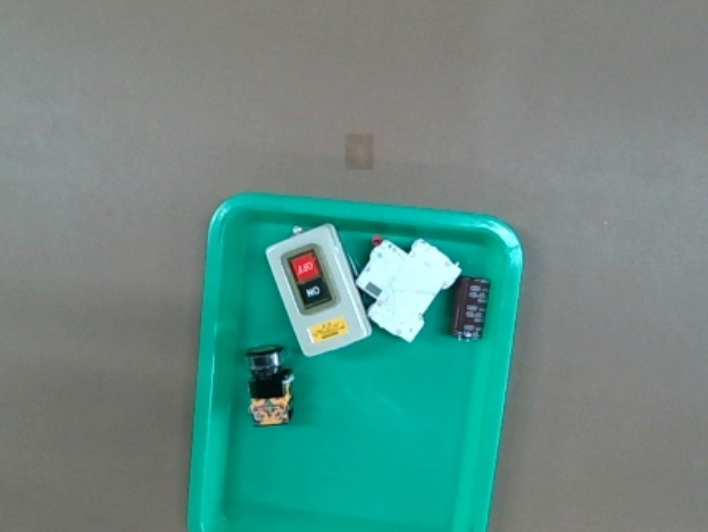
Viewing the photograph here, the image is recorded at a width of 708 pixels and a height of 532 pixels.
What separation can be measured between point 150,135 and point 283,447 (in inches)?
12.00

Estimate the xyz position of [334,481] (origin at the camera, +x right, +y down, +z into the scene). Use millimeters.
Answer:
(-18, 197, 547)

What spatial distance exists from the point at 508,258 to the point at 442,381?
0.399 feet

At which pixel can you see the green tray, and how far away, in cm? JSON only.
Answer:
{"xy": [345, 483], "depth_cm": 54.7}

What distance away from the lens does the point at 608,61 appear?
0.514 metres

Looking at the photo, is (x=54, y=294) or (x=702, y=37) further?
(x=54, y=294)

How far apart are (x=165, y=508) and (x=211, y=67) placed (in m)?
0.409

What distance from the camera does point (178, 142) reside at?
551mm

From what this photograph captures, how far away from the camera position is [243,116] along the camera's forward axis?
544 millimetres

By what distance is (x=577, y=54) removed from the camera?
1.694ft

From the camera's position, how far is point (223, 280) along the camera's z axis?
525 mm

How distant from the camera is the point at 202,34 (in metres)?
0.545

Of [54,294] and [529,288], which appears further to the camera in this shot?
[54,294]

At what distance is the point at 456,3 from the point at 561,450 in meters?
0.386

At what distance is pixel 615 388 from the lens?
523mm

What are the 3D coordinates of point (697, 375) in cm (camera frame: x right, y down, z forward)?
(28.8, 9.2, 51.7)

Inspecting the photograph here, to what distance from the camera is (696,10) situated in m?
0.507
